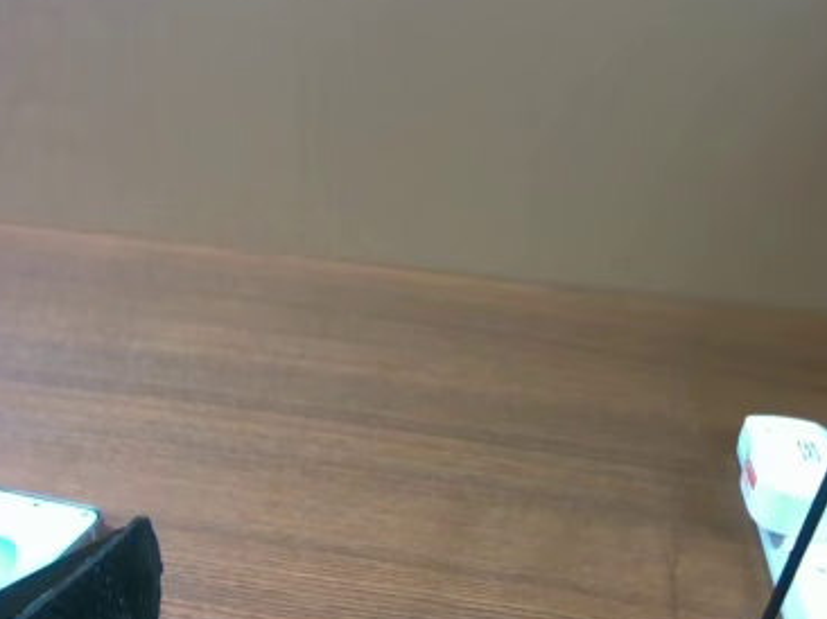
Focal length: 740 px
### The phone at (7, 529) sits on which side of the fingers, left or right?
left

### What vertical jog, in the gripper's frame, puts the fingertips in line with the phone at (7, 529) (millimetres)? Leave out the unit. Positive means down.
156

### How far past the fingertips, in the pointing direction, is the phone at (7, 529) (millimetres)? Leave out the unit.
177

